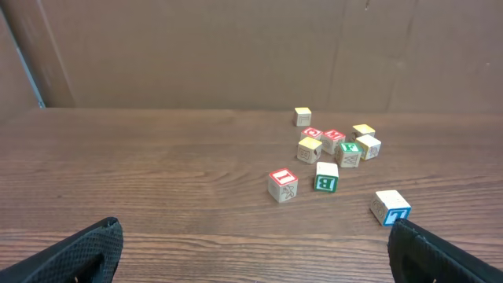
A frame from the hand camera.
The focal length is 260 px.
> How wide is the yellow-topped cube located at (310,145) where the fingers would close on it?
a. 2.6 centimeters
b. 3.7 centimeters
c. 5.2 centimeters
b
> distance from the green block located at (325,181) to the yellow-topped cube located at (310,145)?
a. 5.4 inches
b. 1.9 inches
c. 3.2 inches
c
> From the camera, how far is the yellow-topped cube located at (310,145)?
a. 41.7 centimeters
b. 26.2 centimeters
a
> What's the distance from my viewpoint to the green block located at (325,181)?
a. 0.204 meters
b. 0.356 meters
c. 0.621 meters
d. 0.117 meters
b
